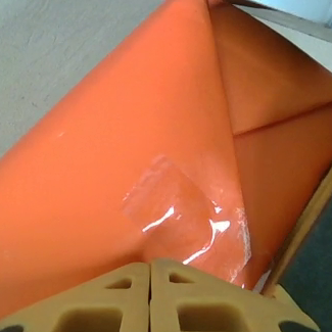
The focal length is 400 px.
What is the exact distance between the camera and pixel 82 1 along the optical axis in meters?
0.276

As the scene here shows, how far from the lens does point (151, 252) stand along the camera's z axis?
3.73 inches

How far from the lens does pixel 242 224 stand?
0.340 feet

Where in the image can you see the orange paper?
(77, 176)

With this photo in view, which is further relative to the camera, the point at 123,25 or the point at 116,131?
the point at 123,25

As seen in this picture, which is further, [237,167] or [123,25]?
[123,25]

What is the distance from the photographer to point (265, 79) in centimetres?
11.4

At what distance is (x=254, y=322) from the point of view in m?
0.067

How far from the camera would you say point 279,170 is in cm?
11.1

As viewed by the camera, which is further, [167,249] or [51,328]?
[167,249]

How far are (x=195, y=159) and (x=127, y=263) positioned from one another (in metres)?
0.030

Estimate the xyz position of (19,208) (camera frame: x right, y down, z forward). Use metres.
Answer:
(-0.033, 0.009, 0.089)

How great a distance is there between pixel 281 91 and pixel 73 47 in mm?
190

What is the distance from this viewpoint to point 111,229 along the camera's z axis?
9.2 centimetres

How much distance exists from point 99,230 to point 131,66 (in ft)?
0.141

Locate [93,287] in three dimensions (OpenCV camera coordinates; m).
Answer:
(-0.014, 0.024, 0.079)

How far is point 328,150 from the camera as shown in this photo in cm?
11.8

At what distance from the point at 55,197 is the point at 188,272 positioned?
3.4cm
